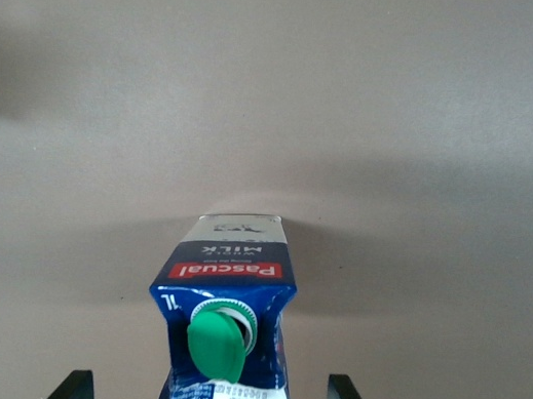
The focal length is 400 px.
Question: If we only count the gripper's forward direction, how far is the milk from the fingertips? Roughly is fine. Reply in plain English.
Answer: Only counting the approach direction, the milk is forward of the fingertip plane by 1 inch.

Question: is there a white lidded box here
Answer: nope

